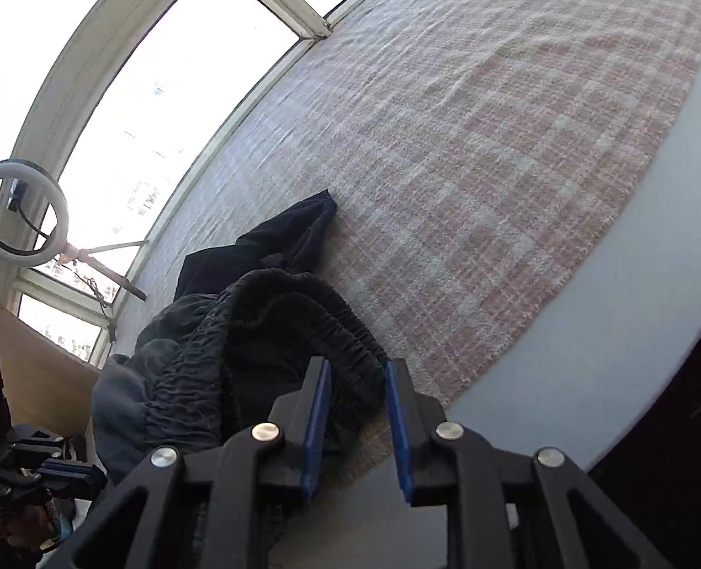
Point (195, 401) — depth in inches?
Answer:
6.1
depth of point (105, 98)
(Unit: inches)
Answer:
19.2
How far back from the lens is point (631, 221) in inches?
Answer:
5.4
